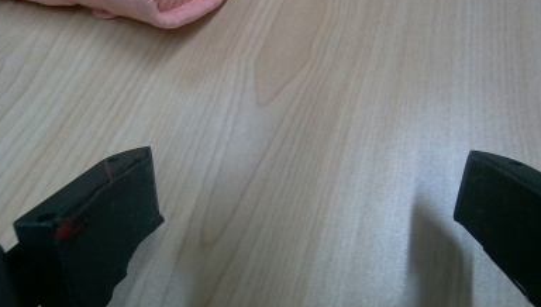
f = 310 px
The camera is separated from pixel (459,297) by 9.0 cm.
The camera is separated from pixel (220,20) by 15.3 cm.
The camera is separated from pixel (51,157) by 12.5 cm.
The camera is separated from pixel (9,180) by 12.2 cm.
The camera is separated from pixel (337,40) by 14.0 cm.
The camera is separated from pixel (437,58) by 13.1 cm.
